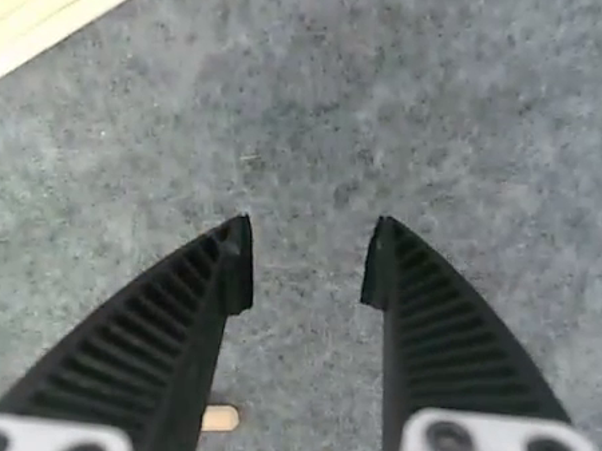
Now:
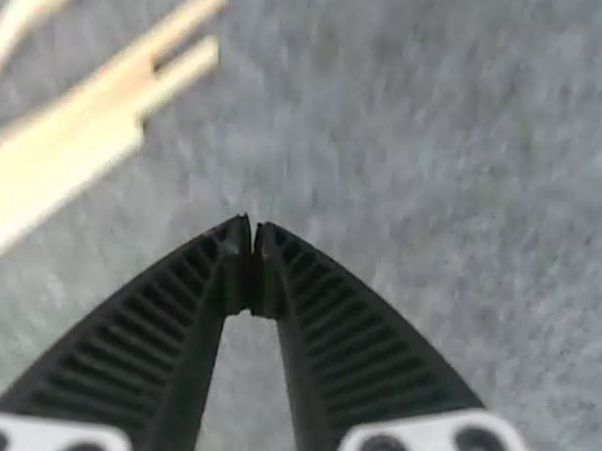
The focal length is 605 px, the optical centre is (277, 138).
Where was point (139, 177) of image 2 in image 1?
[166, 12]
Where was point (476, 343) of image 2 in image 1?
[563, 259]
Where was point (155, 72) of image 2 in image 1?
out of view
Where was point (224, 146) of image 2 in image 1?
out of view
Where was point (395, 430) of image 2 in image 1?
on the gripper
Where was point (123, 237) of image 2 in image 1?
[140, 93]
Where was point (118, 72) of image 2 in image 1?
out of view
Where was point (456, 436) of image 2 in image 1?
on the gripper
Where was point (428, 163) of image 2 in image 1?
[522, 28]
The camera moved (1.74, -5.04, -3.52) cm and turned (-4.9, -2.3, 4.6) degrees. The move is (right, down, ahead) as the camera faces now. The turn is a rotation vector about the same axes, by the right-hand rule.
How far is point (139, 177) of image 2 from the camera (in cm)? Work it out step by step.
In image 1: (166, 12)
Lens distortion: small
Corrected for the turn = (166, 12) rotated by (4.9, 2.3, -4.6) degrees = (177, -33)
Disparity in y = -33 - 177 = -210 px
Pixels from centre = -33 - 138 = -171 px
Depth = (focal length · move down - pixels from centre · move ahead) / disparity = (605 · (-5.04) - (-171) · (-3.52)) / (-210) = (-3049.2 - 601.92) / (-210) = -3651.12 / (-210) = 17.4 cm
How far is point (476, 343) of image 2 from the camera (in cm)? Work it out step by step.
In image 1: (563, 259)
Lens distortion: small
Corrected for the turn = (563, 259) rotated by (4.9, 2.3, -4.6) degrees = (597, 184)
Disparity in y = 184 - 343 = -159 px
Pixels from centre = 184 - 138 = 46 px
Depth = (focal length · move down - pixels from centre · move ahead) / disparity = (605 · (-5.04) - 46 · (-3.52)) / (-159) = (-3049.2 - (-161.92)) / (-159) = -2887.28 / (-159) = 18.2 cm
